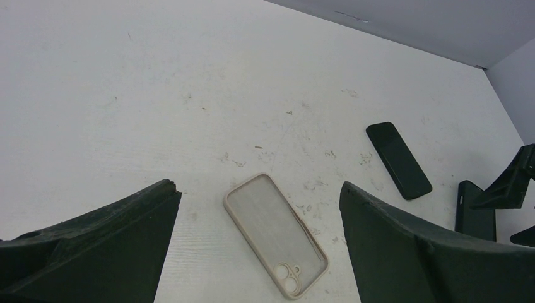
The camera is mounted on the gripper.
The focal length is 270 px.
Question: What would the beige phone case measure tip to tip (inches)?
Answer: 6.0 in

